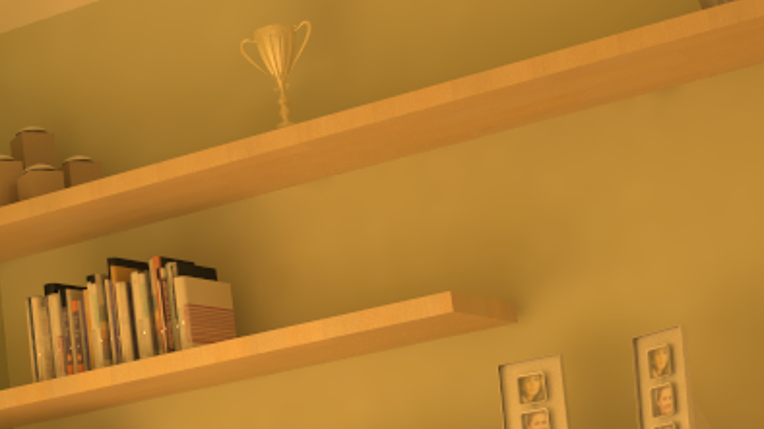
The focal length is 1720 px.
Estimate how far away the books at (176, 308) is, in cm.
369.7
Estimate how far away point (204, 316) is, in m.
3.655
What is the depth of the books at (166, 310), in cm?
370.8
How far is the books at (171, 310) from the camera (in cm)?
373.1
